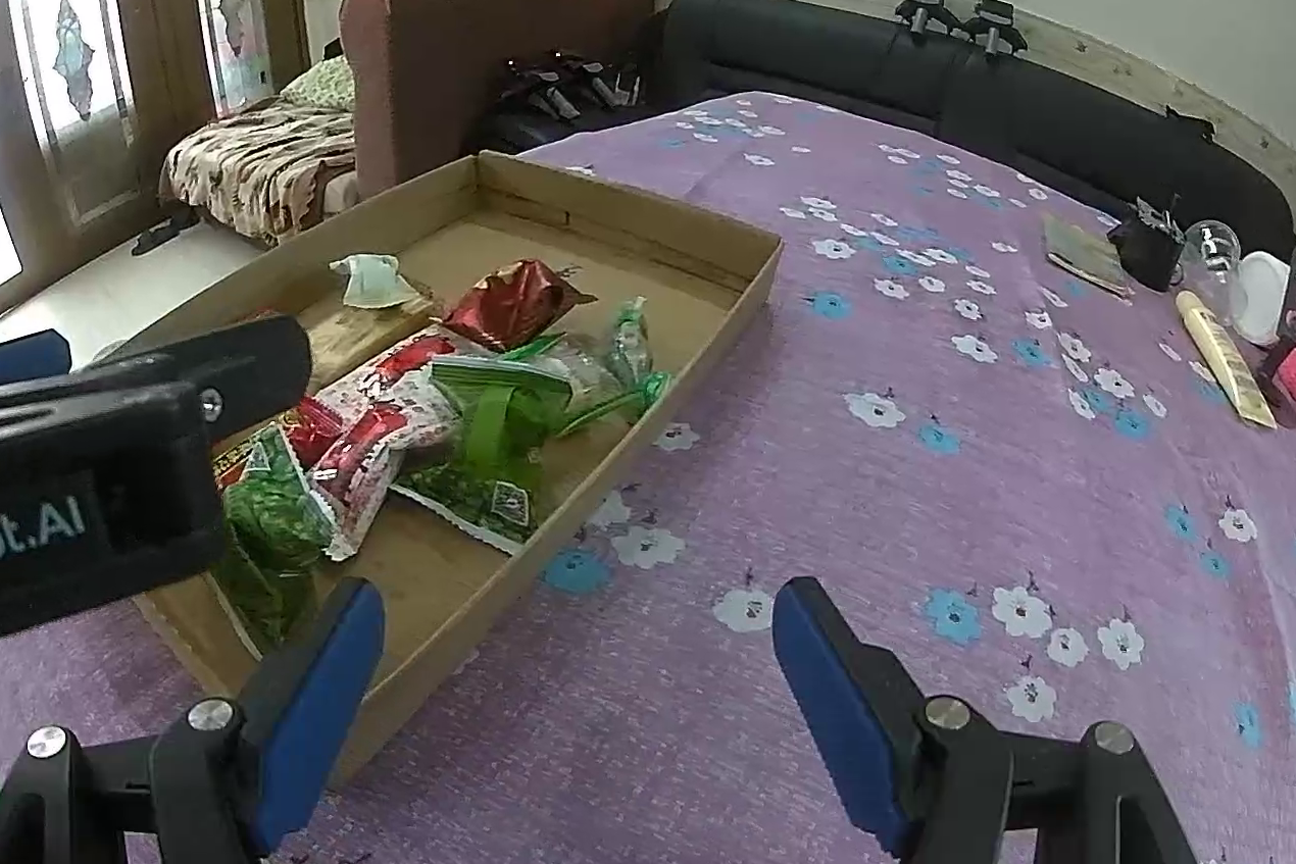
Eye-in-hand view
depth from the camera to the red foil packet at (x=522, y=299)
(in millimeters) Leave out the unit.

249

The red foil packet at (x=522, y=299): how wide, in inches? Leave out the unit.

1.2

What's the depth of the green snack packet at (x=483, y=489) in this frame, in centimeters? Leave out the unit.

19.4

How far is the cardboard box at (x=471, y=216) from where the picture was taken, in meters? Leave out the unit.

0.374

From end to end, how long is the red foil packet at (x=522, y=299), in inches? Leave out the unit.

1.8

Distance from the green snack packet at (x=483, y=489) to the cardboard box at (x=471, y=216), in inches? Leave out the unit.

9.3

